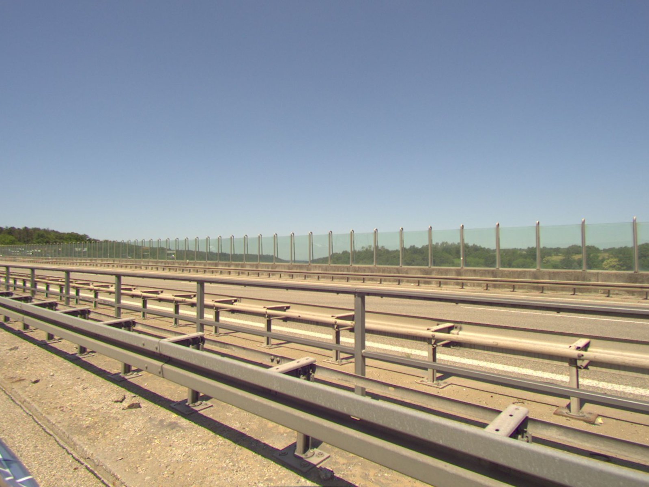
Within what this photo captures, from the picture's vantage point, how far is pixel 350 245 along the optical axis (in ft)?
94.8

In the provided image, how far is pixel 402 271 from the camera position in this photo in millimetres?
26148

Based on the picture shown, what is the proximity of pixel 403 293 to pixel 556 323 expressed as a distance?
33.8 ft

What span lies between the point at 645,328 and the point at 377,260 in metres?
18.7

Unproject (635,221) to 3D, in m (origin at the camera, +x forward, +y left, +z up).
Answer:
(18.69, -14.03, 0.97)

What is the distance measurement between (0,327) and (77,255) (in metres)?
65.4

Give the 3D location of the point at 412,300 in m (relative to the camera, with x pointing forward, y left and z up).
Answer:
(15.89, -3.43, -2.18)

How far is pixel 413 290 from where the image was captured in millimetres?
22945

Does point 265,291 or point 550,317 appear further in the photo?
point 265,291

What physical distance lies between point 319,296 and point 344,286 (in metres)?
9.20

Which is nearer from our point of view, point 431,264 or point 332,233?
point 431,264

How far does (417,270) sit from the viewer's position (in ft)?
83.7

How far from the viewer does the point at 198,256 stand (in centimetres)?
4173

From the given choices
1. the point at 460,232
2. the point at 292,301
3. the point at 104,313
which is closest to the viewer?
the point at 104,313

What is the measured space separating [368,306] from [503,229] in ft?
41.0

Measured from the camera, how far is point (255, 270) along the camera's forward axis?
116ft

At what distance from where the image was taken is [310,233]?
31.6 metres

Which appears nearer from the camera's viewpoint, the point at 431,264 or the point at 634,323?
the point at 634,323

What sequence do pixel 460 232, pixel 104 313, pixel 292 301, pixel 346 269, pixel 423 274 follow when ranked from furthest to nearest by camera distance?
pixel 346 269 > pixel 423 274 > pixel 460 232 > pixel 292 301 > pixel 104 313

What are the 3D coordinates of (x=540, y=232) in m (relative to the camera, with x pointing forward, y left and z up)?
(21.40, -11.25, 0.54)

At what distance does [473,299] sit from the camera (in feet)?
56.3

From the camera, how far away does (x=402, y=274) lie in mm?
26083

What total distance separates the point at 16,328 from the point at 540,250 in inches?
865
